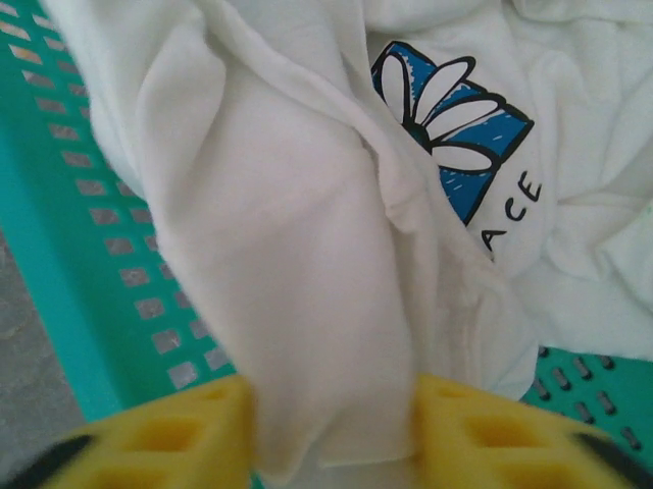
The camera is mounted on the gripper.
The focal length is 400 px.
Q1. I want to know how far pixel [407, 400] is from the teal basket at [92, 234].
A1. 3.8 in.

Q2. Tell me the distance between the camera and the point at [275, 204].
A2. 3.8 in.

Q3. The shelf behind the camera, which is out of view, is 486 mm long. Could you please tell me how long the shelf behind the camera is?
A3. 486 mm

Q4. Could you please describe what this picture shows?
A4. A gripper with blurry yellow fingers is holding white fabric with a printed flower design, over a green plastic basket with rows of holes.

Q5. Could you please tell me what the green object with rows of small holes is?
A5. It is a plastic basket.

